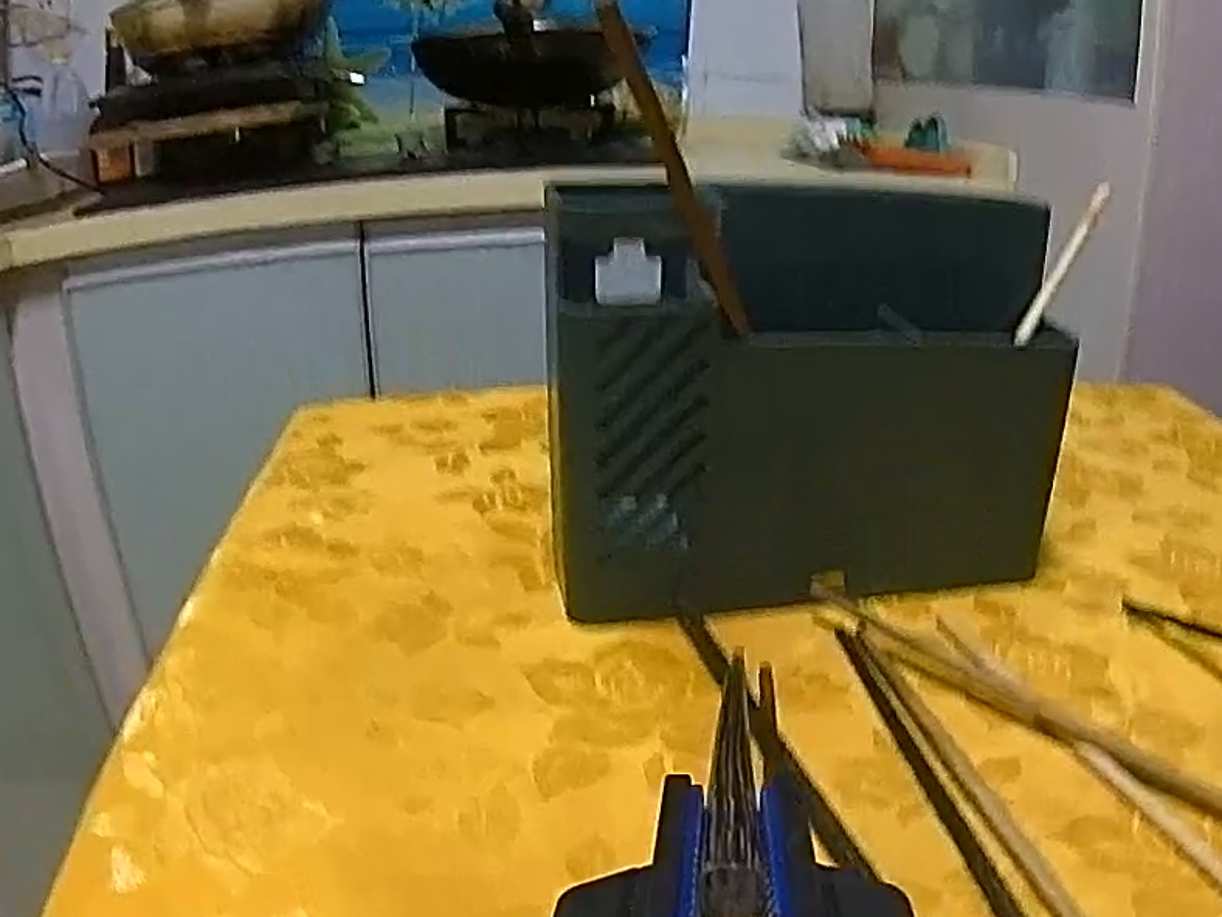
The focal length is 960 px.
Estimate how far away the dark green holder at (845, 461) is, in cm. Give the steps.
Real span: about 16.3 cm
Opposite edges: (806, 181), (820, 588)
Span in pixels = sqrt((820 - 806)^2 + (588 - 181)^2) = 407 px
Depth = focal length * real span / span in pixels = 960 * 16.3 / 407 = 38.4 cm
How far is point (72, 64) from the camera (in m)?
1.116
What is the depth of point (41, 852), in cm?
86.2
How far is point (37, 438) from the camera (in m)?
0.930
